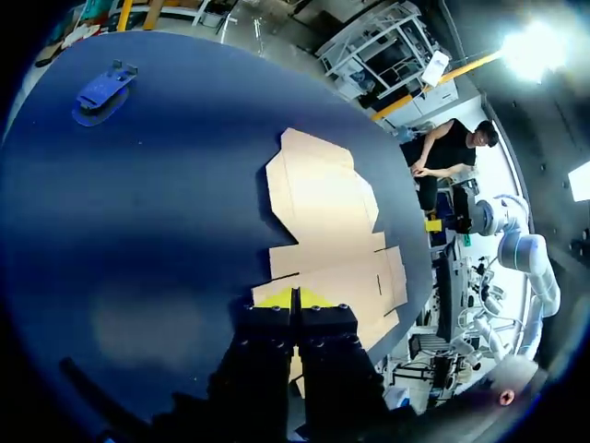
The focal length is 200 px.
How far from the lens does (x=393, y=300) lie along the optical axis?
36.5 centimetres

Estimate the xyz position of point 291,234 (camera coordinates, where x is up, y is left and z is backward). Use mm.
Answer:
(-23, 6, -248)

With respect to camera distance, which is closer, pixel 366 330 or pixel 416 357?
pixel 366 330

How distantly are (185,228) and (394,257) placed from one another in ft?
1.30

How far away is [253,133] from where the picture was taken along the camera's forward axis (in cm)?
25.5

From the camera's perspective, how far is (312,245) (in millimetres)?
264

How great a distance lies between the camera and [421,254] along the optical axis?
1.871 feet

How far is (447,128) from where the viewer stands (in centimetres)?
108.9

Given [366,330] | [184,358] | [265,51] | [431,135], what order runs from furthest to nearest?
[265,51], [431,135], [366,330], [184,358]

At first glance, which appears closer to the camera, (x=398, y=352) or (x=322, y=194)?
(x=322, y=194)

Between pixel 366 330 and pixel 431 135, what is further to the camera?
pixel 431 135

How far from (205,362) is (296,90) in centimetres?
47.7

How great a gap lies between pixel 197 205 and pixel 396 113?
4.35 metres

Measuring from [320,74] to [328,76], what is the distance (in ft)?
0.78

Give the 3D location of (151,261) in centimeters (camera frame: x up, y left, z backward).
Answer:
(-4.1, 13.3, -13.9)

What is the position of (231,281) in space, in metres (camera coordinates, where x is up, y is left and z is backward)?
(-0.066, 0.066, -0.185)

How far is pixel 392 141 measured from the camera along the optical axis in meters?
0.69

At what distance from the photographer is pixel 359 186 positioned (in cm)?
38.6

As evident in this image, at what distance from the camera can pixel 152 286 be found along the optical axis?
5.25 inches

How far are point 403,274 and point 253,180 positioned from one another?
14.33 inches

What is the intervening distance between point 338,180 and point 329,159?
0.142 ft

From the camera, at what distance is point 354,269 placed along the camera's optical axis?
308mm

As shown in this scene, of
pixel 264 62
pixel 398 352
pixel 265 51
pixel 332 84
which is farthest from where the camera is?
pixel 332 84
